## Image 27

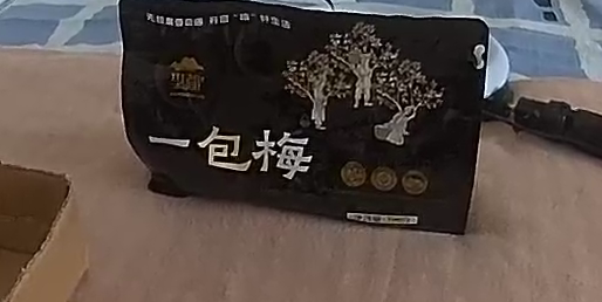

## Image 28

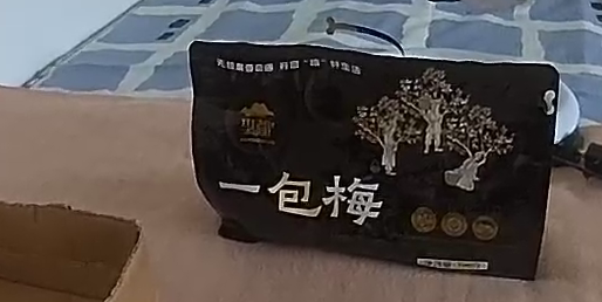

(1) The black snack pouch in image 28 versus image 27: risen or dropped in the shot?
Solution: dropped
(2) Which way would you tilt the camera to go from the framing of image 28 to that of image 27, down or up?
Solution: down
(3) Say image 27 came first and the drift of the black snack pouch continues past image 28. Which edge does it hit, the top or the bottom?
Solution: the bottom
